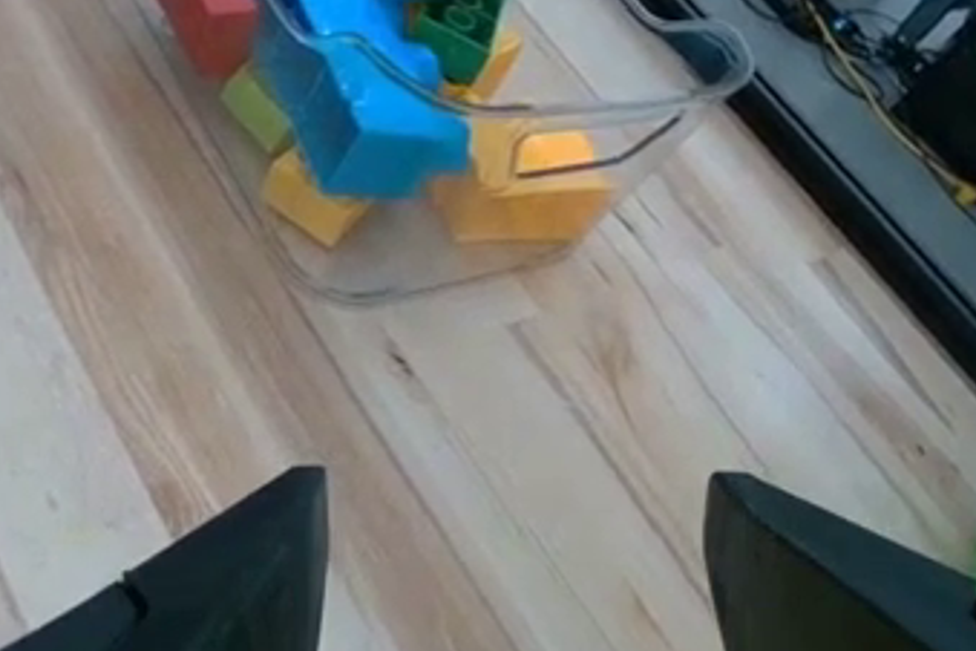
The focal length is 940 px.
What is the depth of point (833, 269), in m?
0.49
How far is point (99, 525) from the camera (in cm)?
26.0
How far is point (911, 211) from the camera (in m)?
2.46
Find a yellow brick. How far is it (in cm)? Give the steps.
Pixel: (326, 214)
Edge pixels: (271, 171), (348, 226)
Size in the image = √((348 − 271)² + (226 − 171)²) = 95 px
Real size ≈ 3.4 cm
Distance = focal length × real size ÷ size in the image = 940 × 3.4 ÷ 95 = 33.6 cm
